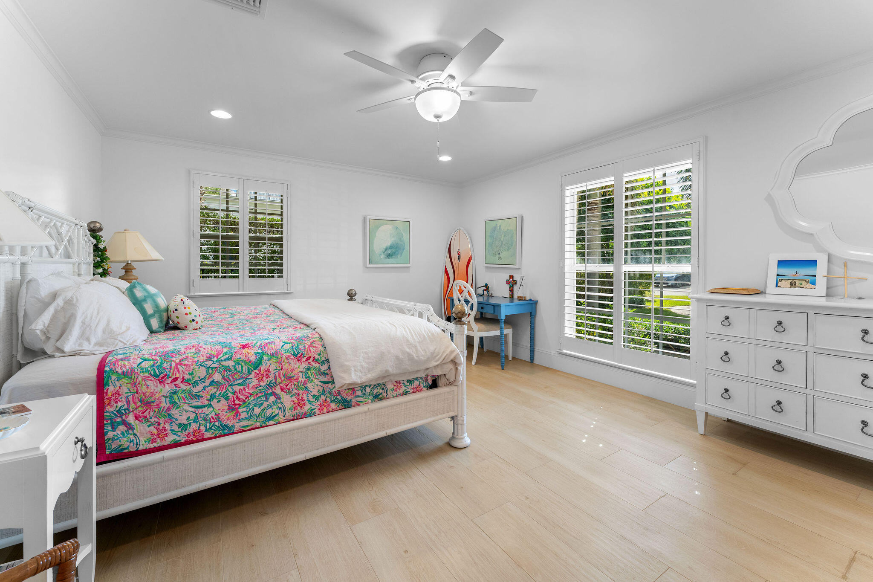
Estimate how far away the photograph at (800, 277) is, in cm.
233.3
